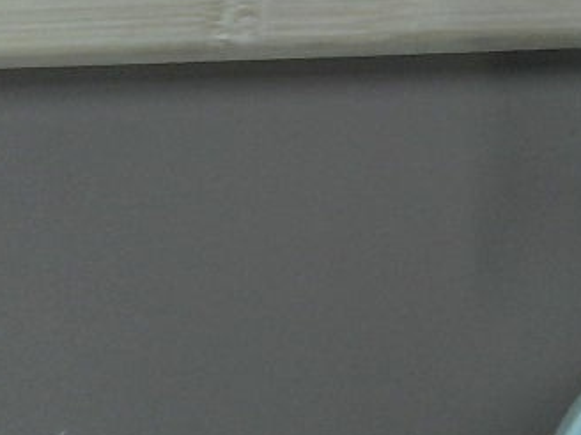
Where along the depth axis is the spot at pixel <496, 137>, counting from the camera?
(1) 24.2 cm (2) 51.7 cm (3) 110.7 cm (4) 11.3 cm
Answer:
1
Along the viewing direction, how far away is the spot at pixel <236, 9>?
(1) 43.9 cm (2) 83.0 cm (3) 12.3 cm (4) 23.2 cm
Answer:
4
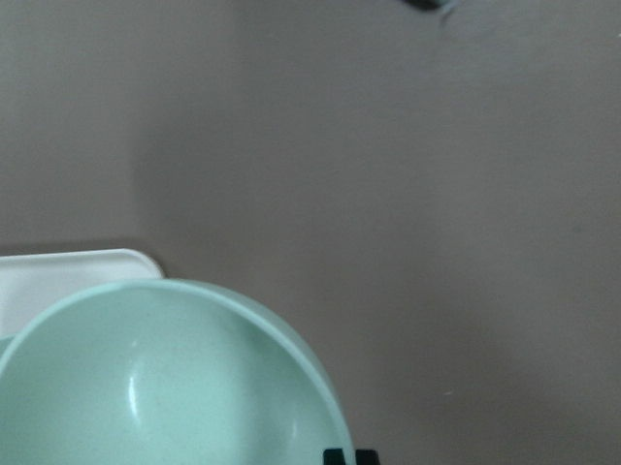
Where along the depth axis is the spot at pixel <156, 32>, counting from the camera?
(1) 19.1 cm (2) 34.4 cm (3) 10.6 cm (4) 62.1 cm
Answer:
2
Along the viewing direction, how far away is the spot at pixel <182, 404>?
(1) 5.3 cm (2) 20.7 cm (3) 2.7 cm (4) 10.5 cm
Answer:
2
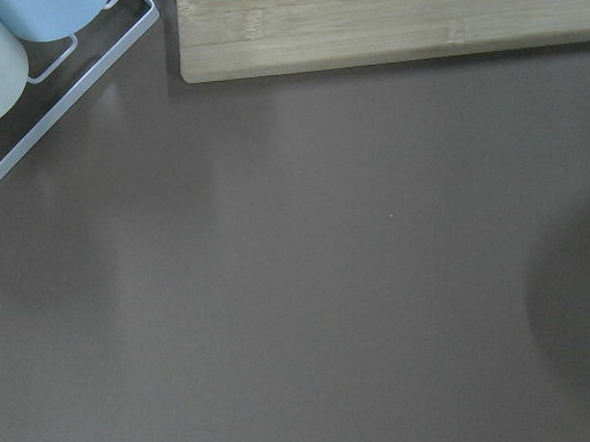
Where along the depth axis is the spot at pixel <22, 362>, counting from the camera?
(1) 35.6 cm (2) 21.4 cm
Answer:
1
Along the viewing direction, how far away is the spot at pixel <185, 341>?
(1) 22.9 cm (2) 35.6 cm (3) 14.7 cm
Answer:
2
